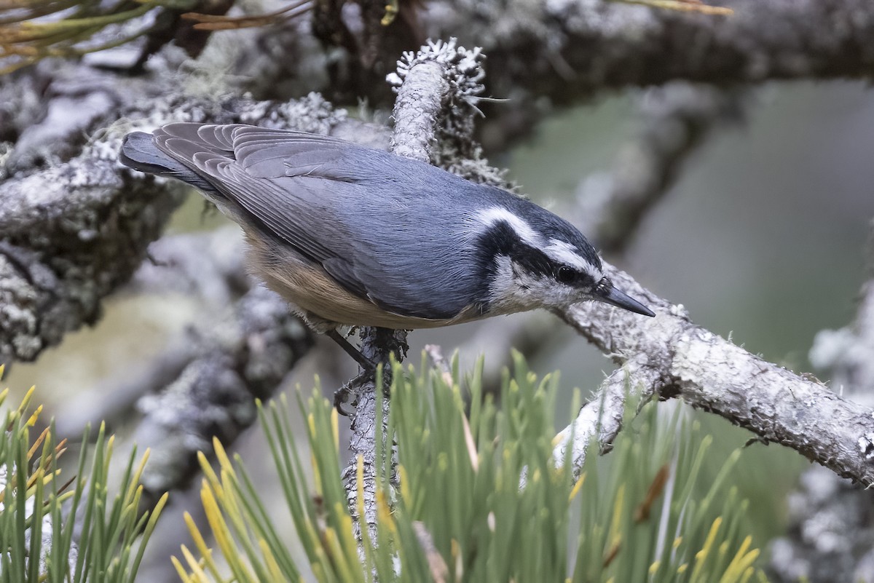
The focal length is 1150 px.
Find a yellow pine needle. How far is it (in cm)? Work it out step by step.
Position in the image: (218, 524)
Edges: (202, 485), (232, 560)
Size in the image = √((232 - 202)² + (560 - 485)²) = 81 px
True size ≈ 1.5 cm
Distance = focal length × true size / size in the image = 1150 × 1.5 / 81 = 21.3 cm
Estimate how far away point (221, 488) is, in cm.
21.6
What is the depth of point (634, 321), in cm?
31.9
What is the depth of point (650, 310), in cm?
31.8
